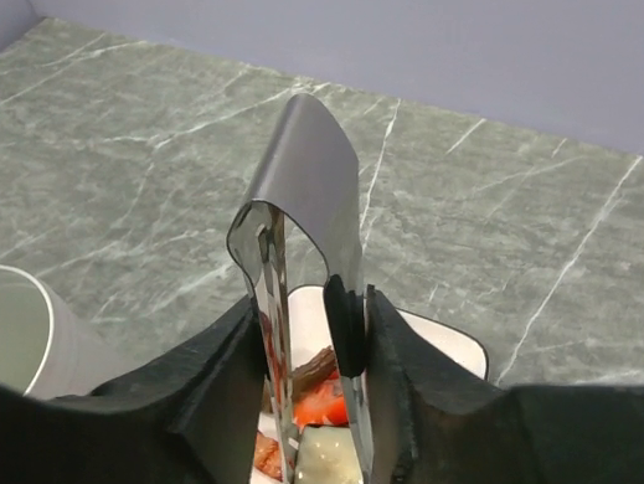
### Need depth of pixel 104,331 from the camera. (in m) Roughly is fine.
0.40 m

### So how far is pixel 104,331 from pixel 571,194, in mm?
420 mm

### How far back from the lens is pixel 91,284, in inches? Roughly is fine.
17 in

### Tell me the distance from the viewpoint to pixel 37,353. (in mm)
309 mm

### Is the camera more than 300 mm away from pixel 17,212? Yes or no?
yes

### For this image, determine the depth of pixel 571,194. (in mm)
433 mm

